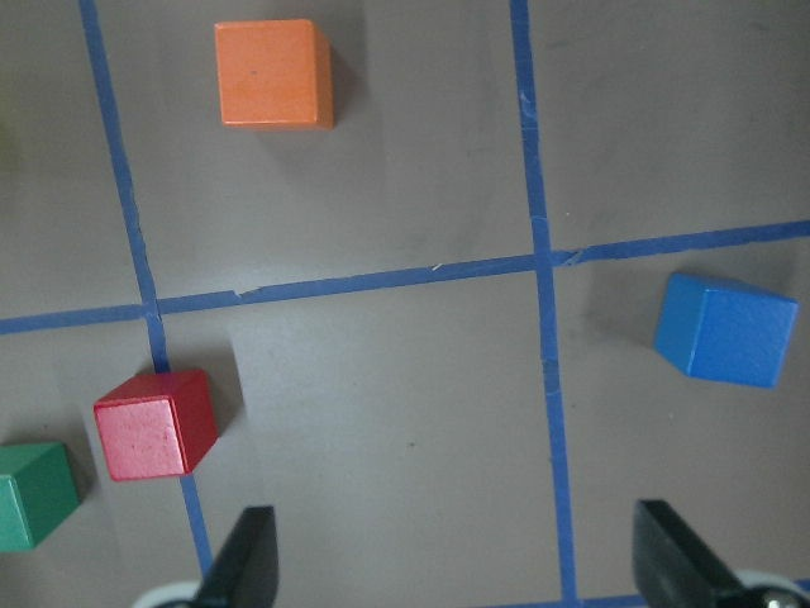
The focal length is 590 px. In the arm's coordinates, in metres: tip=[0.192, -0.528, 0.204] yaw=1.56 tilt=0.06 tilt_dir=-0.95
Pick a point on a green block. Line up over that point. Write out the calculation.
Green block: at (38, 490)
Where the gripper would land: (443, 347)
Offset right in the image ≈ -0.253 m
Offset up in the image ≈ -0.082 m
Image right, in the arm's axes = (cos(yaw), sin(yaw)) = (cos(1.56), sin(1.56)) = (0.011, 1.000)
Image up, in the arm's axes = (-sin(yaw), cos(yaw)) = (-1.000, 0.011)
Move = offset right × image right + offset up × image up = -0.253 × (0.011, 1.000) + (-0.082) × (-1.000, 0.011) = (0.079, -0.254) m
Goal = tip + move = (0.192, -0.528) + (0.079, -0.254) = (0.271, -0.782) m
Length of the move = √(0.079² + (-0.254)²) = 0.266 m
Lined up to begin with (within 0.02 m)? 0.266 ≥ 0.02, so no
